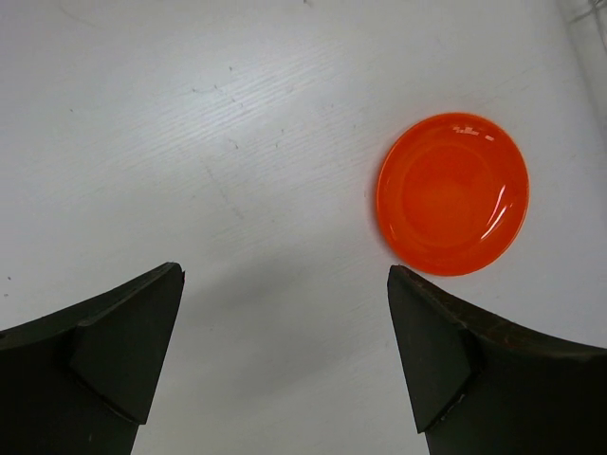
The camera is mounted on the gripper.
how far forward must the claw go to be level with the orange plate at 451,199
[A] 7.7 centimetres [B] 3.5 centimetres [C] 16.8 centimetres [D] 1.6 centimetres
C
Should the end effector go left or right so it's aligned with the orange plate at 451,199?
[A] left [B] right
B
